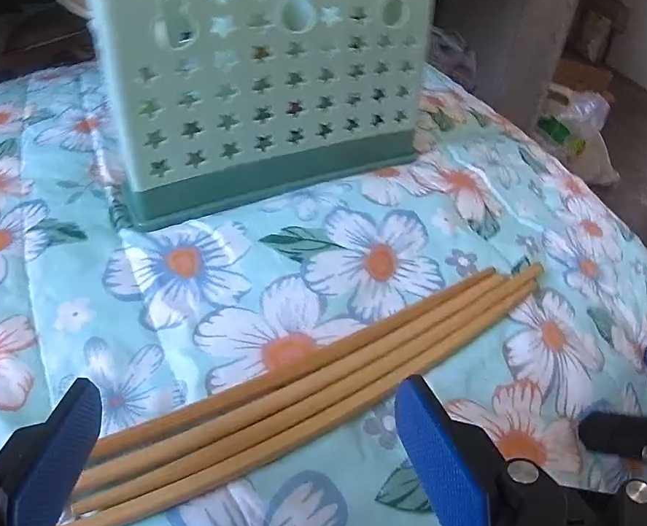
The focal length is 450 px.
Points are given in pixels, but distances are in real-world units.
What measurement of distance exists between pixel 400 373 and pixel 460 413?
29 millimetres

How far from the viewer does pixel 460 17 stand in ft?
2.199

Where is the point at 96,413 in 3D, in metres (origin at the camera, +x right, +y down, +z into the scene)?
(-0.056, 0.038, 0.098)

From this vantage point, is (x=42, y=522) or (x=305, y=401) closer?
(x=42, y=522)

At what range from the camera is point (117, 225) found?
0.691 ft

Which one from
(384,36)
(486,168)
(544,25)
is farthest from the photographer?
(544,25)

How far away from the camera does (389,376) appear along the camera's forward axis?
0.165 m

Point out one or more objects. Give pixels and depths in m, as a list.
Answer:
- green star-cut utensil holder (254,73): 0.198 m

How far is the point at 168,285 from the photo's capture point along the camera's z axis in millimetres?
185

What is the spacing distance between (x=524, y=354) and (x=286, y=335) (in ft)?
0.354

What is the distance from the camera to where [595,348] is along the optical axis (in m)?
0.197

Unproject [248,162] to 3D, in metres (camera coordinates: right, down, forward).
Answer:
(-0.038, -0.053, 0.229)

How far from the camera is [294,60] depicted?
205 millimetres

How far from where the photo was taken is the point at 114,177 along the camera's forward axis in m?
0.238

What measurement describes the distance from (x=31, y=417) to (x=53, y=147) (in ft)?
0.625

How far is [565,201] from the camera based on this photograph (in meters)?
0.309

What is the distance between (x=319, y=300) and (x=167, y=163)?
100 millimetres

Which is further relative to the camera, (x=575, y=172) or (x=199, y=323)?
(x=575, y=172)
